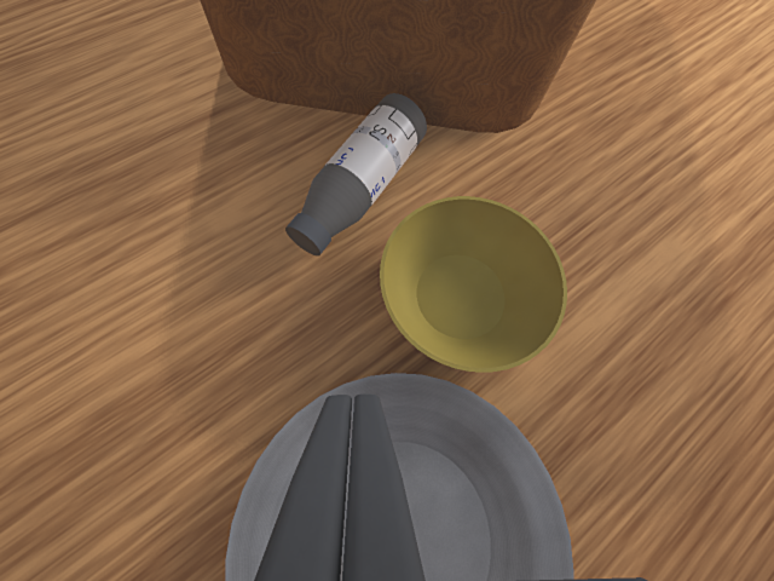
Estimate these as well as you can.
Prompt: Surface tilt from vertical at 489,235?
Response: 39°

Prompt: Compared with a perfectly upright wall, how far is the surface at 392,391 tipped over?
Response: 65°

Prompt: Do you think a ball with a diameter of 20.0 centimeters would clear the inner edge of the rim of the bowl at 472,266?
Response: no

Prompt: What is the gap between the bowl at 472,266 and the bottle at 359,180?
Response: 3.3 centimeters

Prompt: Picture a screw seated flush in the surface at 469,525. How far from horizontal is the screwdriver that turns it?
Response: 90°

